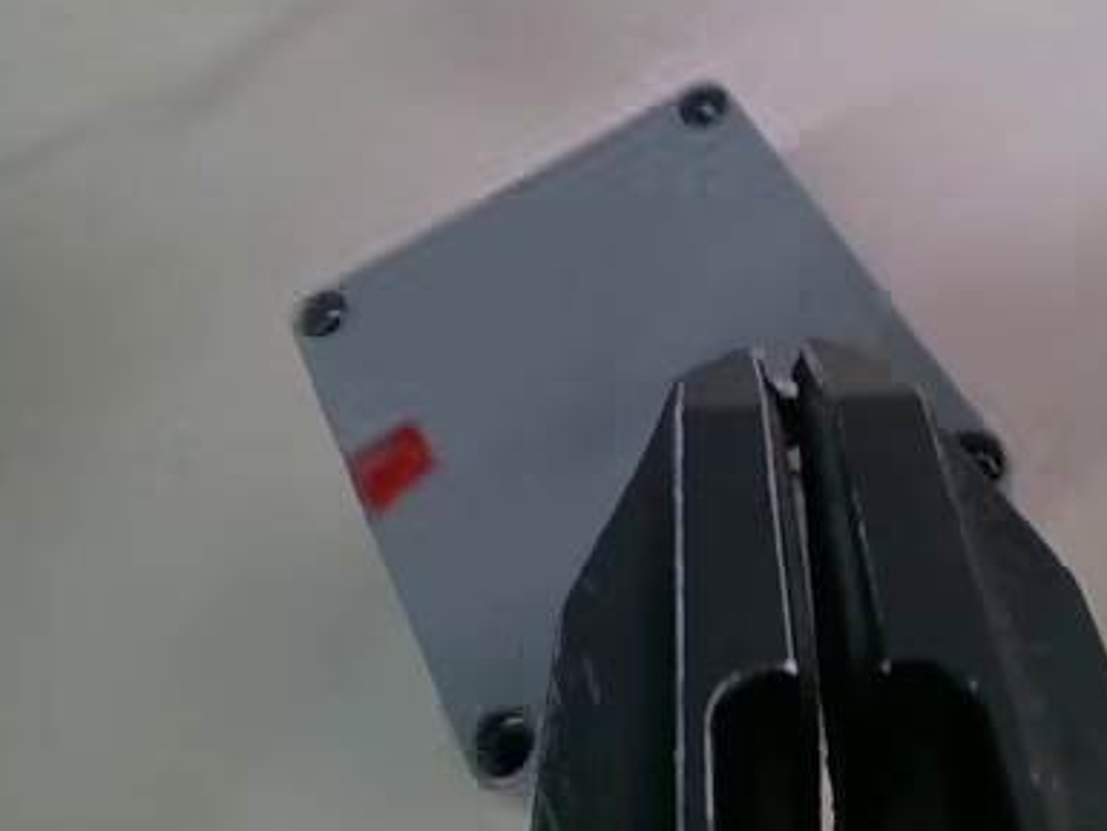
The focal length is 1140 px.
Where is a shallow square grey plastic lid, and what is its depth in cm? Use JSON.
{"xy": [530, 329], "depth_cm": 13.8}
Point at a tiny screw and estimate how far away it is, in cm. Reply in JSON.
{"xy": [320, 314], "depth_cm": 15.4}
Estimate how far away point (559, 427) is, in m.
0.132
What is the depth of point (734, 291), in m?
0.135
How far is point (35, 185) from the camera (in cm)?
25.5
